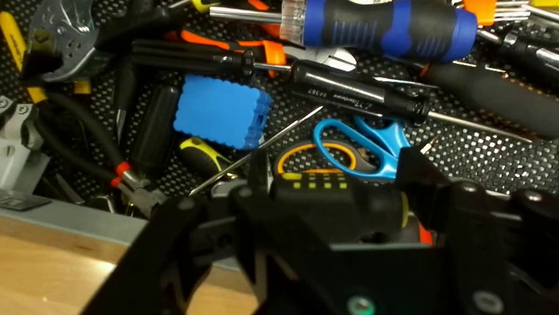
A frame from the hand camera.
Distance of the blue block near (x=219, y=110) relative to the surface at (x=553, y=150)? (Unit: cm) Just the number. 27.2
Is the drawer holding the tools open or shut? Open
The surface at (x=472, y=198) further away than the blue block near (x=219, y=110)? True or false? false
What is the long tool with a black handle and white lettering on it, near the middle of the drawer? It is a screwdriver with a thin metal shaft.
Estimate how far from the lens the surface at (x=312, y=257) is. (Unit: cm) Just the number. 8.1
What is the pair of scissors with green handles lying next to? The scissors' handles are light blue, not green
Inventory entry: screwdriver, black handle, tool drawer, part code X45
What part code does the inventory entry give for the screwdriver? X45
